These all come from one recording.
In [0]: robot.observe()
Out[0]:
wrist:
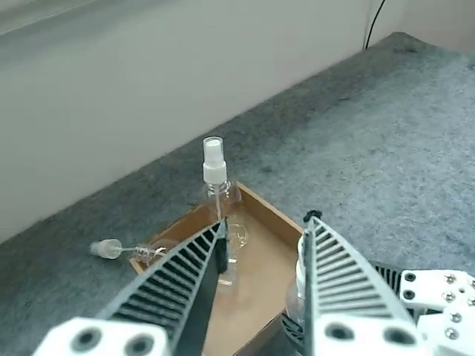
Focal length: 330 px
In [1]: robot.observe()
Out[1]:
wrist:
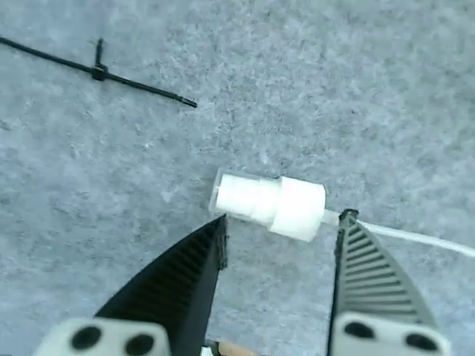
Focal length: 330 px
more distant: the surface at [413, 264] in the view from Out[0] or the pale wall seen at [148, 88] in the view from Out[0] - The pale wall seen at [148, 88] in the view from Out[0].
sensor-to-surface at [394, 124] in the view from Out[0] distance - 0.504 m.
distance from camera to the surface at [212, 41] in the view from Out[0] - 0.487 m.
